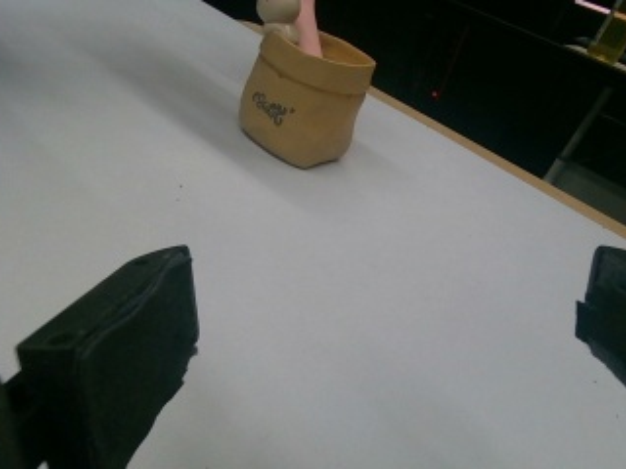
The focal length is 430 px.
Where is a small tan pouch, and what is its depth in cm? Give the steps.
Pixel: (304, 94)
Endpoints: (249, 79), (355, 114)
Size in pixels = √((355 - 249)² + (114 - 79)²) = 112 px
Physical size ≈ 7.6 cm
Distance = focal length · physical size / size in pixels = 430 · 7.6 / 112 = 29.2 cm
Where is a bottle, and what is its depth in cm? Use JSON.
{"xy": [621, 26], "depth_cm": 105.1}
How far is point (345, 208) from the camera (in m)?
0.28
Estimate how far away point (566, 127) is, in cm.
150.8
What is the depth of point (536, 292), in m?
0.26
